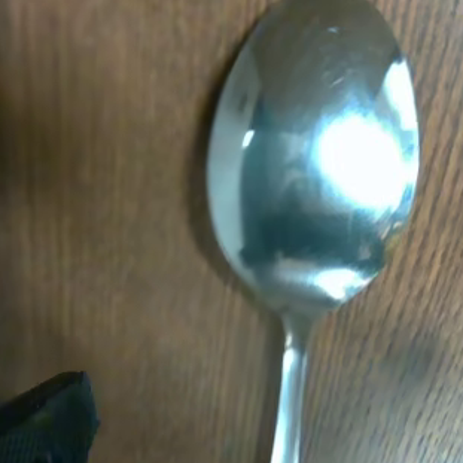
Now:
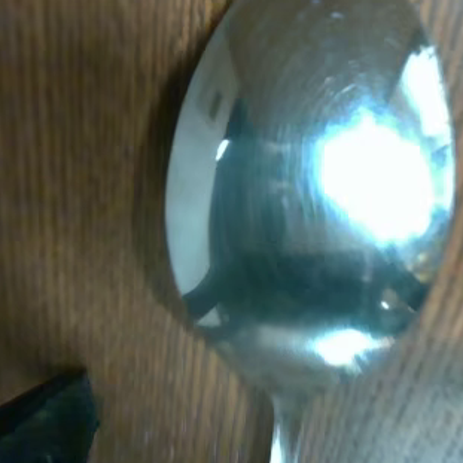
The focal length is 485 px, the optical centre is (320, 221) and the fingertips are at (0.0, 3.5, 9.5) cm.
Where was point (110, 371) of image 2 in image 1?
[158, 307]
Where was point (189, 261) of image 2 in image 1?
[224, 218]
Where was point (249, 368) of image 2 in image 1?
[266, 296]
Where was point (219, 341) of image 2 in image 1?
[244, 280]
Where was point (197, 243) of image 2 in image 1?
[230, 204]
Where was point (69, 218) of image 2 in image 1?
[133, 182]
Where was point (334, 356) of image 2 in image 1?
[332, 291]
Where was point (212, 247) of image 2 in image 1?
[240, 208]
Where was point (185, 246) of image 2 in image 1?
[221, 206]
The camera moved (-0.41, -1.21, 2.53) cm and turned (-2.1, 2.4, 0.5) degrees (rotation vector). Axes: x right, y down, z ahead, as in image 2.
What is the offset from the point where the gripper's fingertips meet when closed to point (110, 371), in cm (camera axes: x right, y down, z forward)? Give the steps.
Same point in image 1: (158, 307)
Lens distortion: small
With the camera's turn undone = (158, 307) rotated by (2.1, -2.4, -0.5) degrees = (137, 291)
Disparity in y = 291 - 371 = -80 px
Pixels from centre = 291 - 221 = 70 px
Depth = (focal length * move down - pixels from centre * move ahead) / disparity = (485 * (-1.21) - 70 * 2.53) / (-80) = (-586.85 - 177.1) / (-80) = -763.95 / (-80) = 9.5 cm
Right of the camera = (x - centre x) * depth / focal length = (110 - 320) * 9.5 / 485 = -4.1 cm
Down from the camera = (y - centre y) * depth / focal length = (371 - 221) * 9.5 / 485 = 2.9 cm
Offset = (right, down, depth) - fingertips = (-4.1, 2.9, 9.5) - (0.0, 3.5, 9.5) = (-4.1, -0.6, 0.0) cm
If I closed now, would that point be between the fingertips? maybe
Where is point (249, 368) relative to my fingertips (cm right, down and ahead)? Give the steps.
Same point in image 1: (266, 296)
Lens distortion: small
With the camera's turn undone = (266, 296) rotated by (2.1, -2.4, -0.5) degrees = (246, 279)
Disparity in y = 279 - 368 = -89 px
Pixels from centre = 279 - 221 = 58 px
Depth = (focal length * move down - pixels from centre * move ahead) / disparity = (485 * (-1.21) - 58 * 2.53) / (-89) = (-586.85 - 146.74) / (-89) = -733.59 / (-89) = 8.2 cm
Right of the camera = (x - centre x) * depth / focal length = (249 - 320) * 8.2 / 485 = -1.2 cm
Down from the camera = (y - centre y) * depth / focal length = (368 - 221) * 8.2 / 485 = 2.5 cm
Offset = (right, down, depth) - fingertips = (-1.2, 2.5, 8.2) - (0.0, 3.5, 9.5) = (-1.2, -1.0, -1.3) cm
If I closed now, would that point be between the fingertips? maybe
